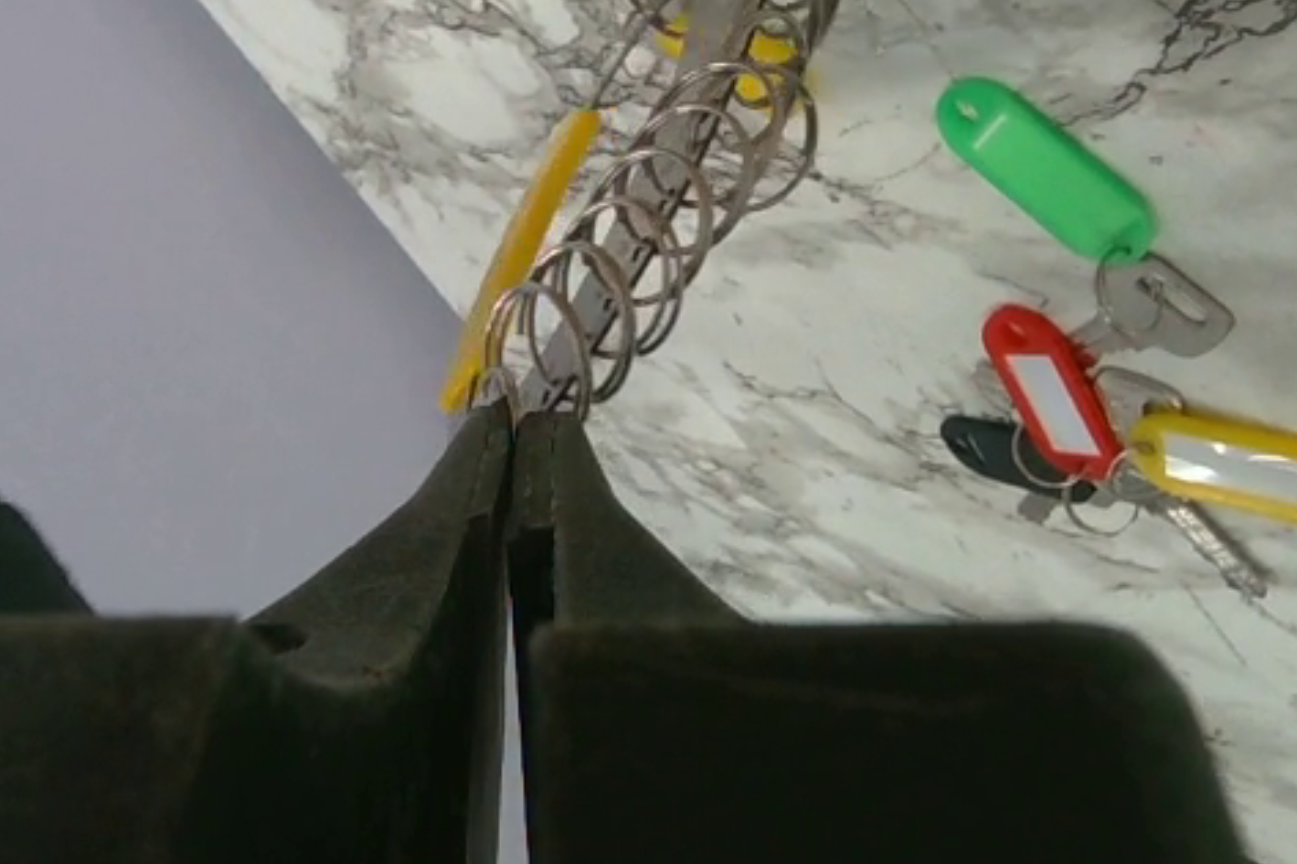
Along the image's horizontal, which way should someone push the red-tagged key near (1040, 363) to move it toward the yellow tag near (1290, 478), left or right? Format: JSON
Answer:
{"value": "right"}
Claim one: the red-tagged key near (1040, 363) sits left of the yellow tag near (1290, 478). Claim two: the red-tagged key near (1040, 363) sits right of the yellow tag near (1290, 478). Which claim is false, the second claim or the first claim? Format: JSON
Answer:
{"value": "the second claim"}
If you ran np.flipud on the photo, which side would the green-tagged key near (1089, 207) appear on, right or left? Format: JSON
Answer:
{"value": "right"}
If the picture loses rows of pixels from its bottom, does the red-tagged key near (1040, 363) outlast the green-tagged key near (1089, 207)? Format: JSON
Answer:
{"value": "no"}
